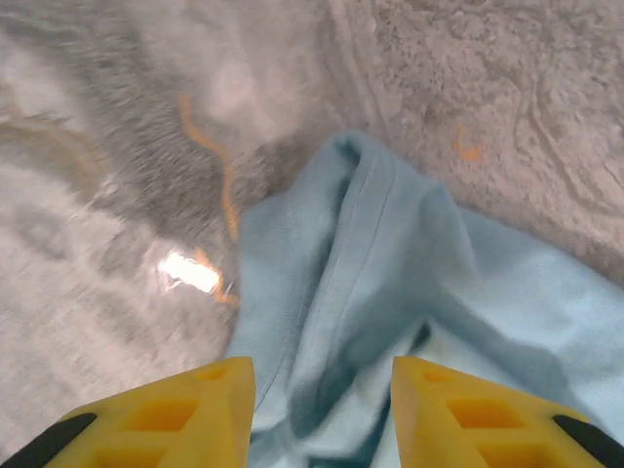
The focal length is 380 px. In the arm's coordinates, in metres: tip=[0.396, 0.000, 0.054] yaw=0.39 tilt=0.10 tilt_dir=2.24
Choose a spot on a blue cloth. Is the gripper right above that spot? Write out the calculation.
Blue cloth: at (367, 268)
Spot straight below the gripper: (324, 333)
Offset right in the picture ≈ 0.012 m
Offset up in the picture ≈ 0.020 m
Picture right, in the arm's axes = (cos(yaw), sin(yaw)) = (cos(0.39), sin(0.39)) = (0.925, 0.380)
Picture up, in the arm's axes = (-sin(yaw), cos(yaw)) = (-0.380, 0.925)
Move = offset right × picture right + offset up × picture up = 0.012 × (0.925, 0.380) + 0.020 × (-0.380, 0.925) = (0.004, 0.023) m
New position = tip + move = (0.396, 0.000) + (0.004, 0.023) = (0.400, 0.023) m
Length of the move = √(0.004² + 0.023²) = 0.023 m
Lined up (within 0.02 m)? 0.023 ≥ 0.02, so no
